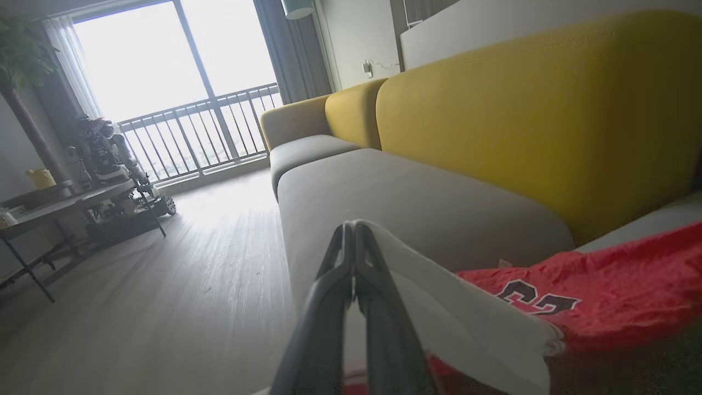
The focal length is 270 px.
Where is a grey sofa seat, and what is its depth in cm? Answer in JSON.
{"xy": [320, 148], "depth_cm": 166.7}
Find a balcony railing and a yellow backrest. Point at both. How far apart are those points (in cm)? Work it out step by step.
Balcony railing: pixel (181, 141), depth: about 335.2 cm
Yellow backrest: pixel (556, 113), depth: about 52.6 cm
Offset across the image: about 264.7 cm
Depth offset = 335.2 - 52.6 = 282.6 cm
Total distance = sqrt(offset across the image^2 + depth offset^2) = sqrt(264.7^2 + 282.6^2) = 387.2 cm
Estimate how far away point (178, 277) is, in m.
1.364
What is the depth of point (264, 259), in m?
1.350
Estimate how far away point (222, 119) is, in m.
3.402
